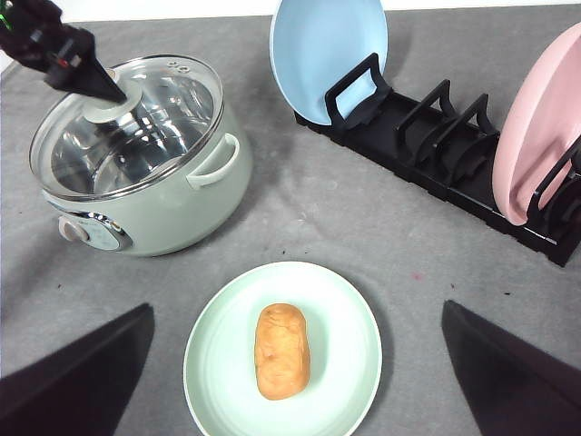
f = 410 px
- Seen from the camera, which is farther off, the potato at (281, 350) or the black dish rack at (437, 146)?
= black dish rack
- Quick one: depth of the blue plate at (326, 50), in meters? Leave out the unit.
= 0.569
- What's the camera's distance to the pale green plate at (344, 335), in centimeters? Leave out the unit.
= 42.2
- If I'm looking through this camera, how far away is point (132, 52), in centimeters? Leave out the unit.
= 84.8
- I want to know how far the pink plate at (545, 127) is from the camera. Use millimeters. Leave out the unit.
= 447
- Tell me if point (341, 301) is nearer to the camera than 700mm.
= yes
